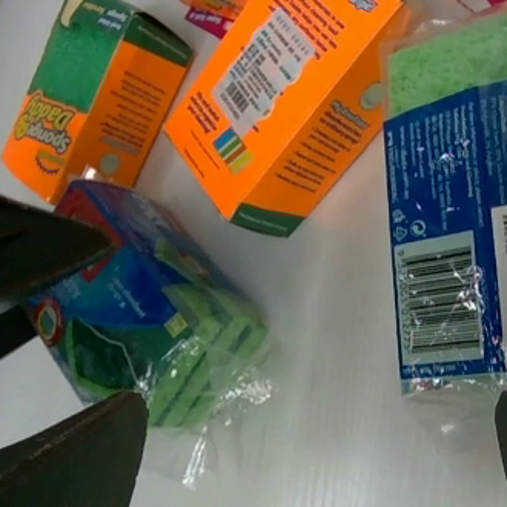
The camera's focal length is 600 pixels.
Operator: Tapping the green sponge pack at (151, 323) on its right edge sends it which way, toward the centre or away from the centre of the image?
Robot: away from the centre
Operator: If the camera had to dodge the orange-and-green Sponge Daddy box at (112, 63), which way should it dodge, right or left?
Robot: right
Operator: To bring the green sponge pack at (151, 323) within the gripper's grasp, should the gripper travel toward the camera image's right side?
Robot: no
